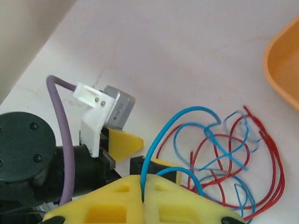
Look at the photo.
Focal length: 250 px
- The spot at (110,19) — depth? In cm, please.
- Maybe 50.6 cm.
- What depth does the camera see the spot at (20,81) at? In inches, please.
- The depth is 22.3 in.
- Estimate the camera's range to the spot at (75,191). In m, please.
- The depth is 0.253 m.
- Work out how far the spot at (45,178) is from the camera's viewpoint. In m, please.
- That's 0.206 m.
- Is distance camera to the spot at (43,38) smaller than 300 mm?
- no
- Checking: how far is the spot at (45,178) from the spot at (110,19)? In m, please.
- Just about 0.386 m.
